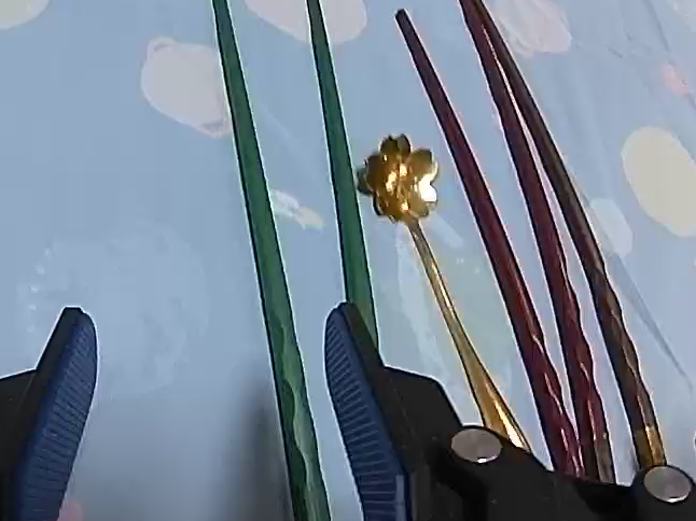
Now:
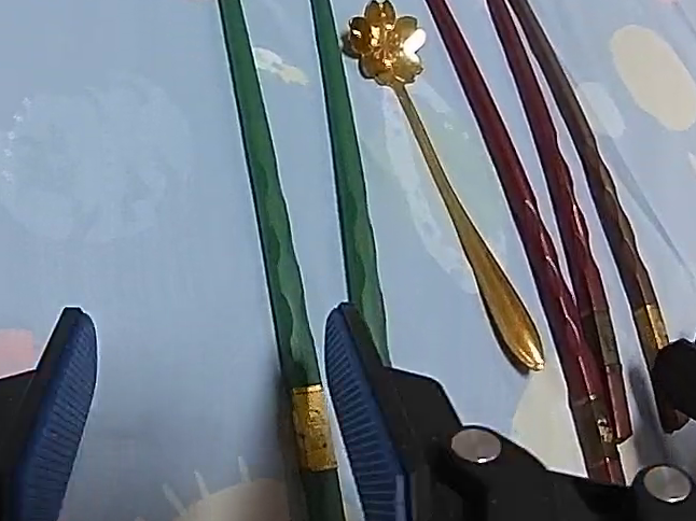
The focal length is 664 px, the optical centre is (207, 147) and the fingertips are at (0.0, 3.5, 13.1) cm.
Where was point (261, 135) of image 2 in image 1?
[276, 282]
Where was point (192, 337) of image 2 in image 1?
[210, 485]
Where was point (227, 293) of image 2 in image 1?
[243, 439]
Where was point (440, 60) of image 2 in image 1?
[452, 188]
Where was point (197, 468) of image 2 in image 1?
out of view
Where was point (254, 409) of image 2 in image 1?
out of view
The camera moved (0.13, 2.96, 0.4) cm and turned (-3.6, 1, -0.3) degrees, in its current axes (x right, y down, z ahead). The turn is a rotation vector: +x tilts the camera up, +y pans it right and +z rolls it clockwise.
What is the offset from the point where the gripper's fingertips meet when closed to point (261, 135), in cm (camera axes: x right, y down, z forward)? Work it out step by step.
Match in image 1: (276, 282)
Lens distortion: small
Corrected for the turn = (276, 282) rotated by (3.6, -1, 0.3) degrees = (263, 239)
Shift in y = 239 - 135 = 104 px
Pixels from centre = 239 - 147 = 92 px
Depth = (focal length × move down - pixels from centre × move ahead) / shift = (664 × 2.96 - 92 × 0.4) / 104 = (1965.44 - 36.8) / 104 = 1928.64 / 104 = 18.5 cm
Right of the camera = (x - centre x) × depth / focal length = (261 - 207) × 18.5 / 664 = 1.5 cm
Down from the camera = (y - centre y) × depth / focal length = (135 - 147) × 18.5 / 664 = -0.3 cm
From the fingertips = (right, down, depth) - fingertips = (1.5, -0.3, 18.5) - (0.0, 3.5, 13.1) = (1.5, -3.8, 5.4) cm
Would closing now pinch that exact spot? no
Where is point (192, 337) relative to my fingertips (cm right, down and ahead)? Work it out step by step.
Match in image 1: (210, 485)
Lens distortion: too large to triangulate
Depth ≈ 14.6 cm
Right of the camera = (x - centre x) × depth / focal length = (192 - 207) × 14.6 / 664 = -0.3 cm
Down from the camera = (y - centre y) × depth / focal length = (337 - 147) × 14.6 / 664 = 4.2 cm
From the fingertips = (right, down, depth) - fingertips = (-0.3, 4.2, 14.6) - (0.0, 3.5, 13.1) = (-0.3, 0.7, 1.5) cm
Would closing now pinch that exact spot? maybe
